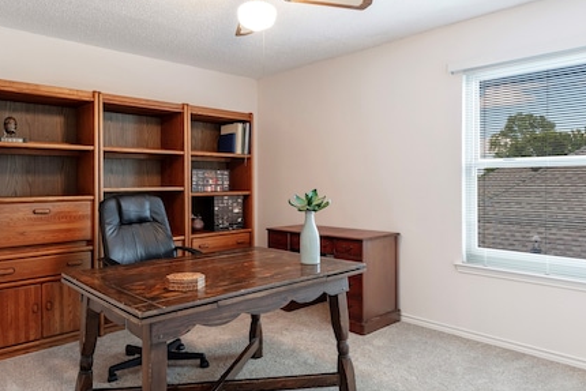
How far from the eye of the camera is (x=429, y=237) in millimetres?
3558

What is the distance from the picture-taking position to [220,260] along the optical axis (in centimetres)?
241

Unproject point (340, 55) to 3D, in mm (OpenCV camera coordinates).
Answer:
(431, -1329, 4080)

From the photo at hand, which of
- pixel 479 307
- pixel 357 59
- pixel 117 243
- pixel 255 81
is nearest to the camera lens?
pixel 117 243

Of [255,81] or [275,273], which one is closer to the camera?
[275,273]

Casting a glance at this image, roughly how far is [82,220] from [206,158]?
1554 millimetres

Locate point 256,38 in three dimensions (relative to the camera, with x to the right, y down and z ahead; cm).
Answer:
(-31, -131, 352)

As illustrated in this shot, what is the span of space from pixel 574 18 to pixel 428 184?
4.64 ft

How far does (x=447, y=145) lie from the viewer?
135 inches

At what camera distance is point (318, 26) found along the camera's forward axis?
3.29m

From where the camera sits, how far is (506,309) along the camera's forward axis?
318cm

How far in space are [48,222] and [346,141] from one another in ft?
8.64

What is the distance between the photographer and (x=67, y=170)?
3383mm

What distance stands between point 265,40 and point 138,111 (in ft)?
4.13

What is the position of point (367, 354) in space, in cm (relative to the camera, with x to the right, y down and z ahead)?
(48, 106, 295)

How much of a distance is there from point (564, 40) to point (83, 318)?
326 centimetres

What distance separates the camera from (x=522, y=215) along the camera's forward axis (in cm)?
319

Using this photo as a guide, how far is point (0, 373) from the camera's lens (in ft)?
8.08

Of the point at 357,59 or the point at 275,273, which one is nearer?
the point at 275,273

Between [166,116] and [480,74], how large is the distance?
2.63 m

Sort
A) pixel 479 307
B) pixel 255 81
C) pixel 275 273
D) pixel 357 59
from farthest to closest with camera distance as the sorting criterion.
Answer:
pixel 255 81, pixel 357 59, pixel 479 307, pixel 275 273

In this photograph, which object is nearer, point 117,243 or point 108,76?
point 117,243

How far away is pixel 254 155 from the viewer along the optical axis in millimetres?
4510
